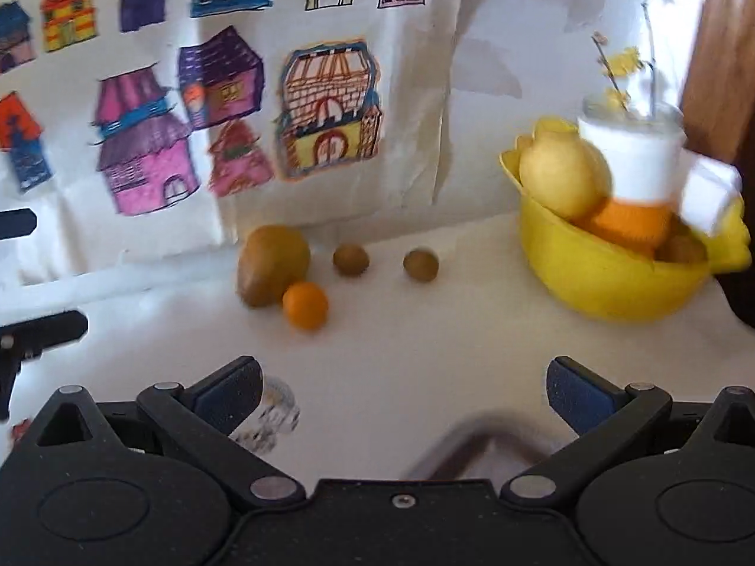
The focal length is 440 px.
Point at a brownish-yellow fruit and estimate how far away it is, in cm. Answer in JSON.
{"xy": [272, 265], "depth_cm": 31.4}
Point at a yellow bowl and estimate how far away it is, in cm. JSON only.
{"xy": [612, 279], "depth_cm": 27.8}
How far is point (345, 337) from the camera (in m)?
0.32
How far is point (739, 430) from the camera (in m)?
0.07
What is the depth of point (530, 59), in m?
0.35
